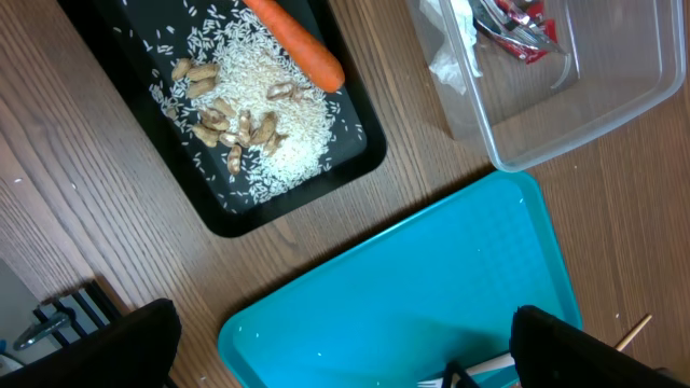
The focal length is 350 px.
Relative to the camera, pixel (115, 191) sits at a depth of 33.5 cm.
distance from pixel (497, 33) to pixel (133, 151) is roughly 35.6 cm
Looking through the camera, pixel (445, 304) is about 44.0 cm away.
The camera sees pixel (576, 153) at a depth of 41.3 cm.
As far as I can tell, pixel (133, 151) is 32.8 cm from the camera.
The camera is separated from pixel (208, 112) by 32.5 cm.
From where the picture was taken, pixel (497, 33) is about 31.8 cm away.
Seen from the camera, pixel (94, 312) lies at a depth of 34.7 cm.
